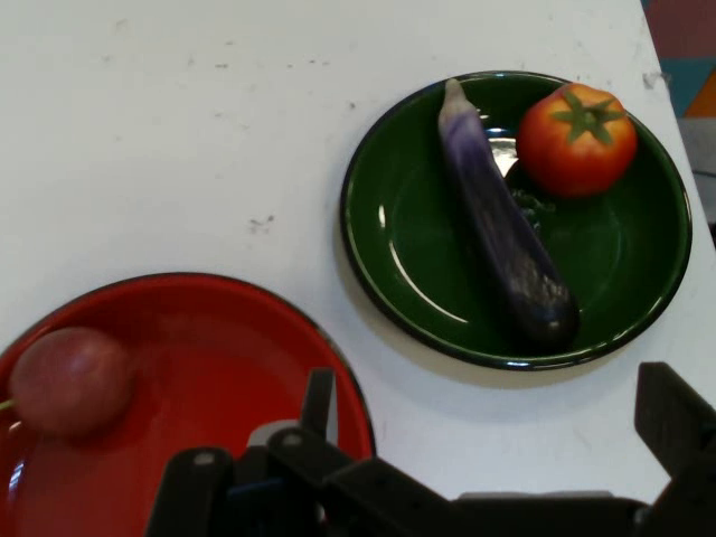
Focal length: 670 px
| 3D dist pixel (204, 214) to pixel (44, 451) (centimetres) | 18.4 |
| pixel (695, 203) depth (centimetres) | 47.8 |
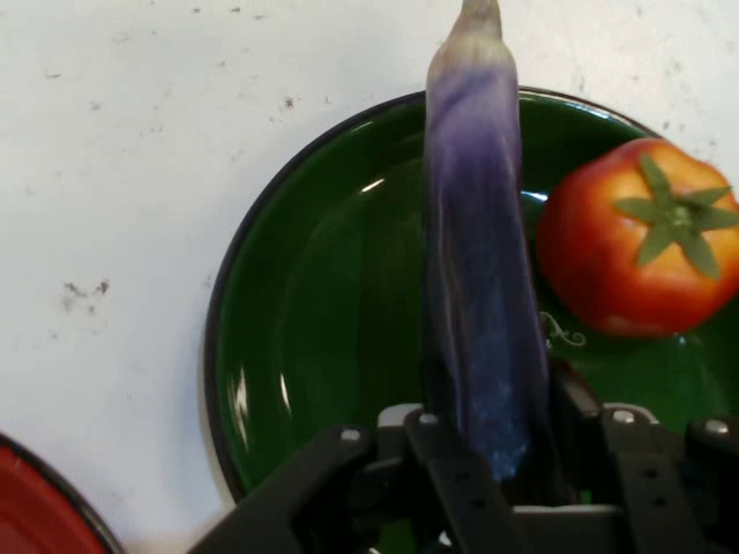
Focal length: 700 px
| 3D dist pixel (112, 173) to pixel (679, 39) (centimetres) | 28.0 |
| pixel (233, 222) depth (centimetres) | 29.9 |
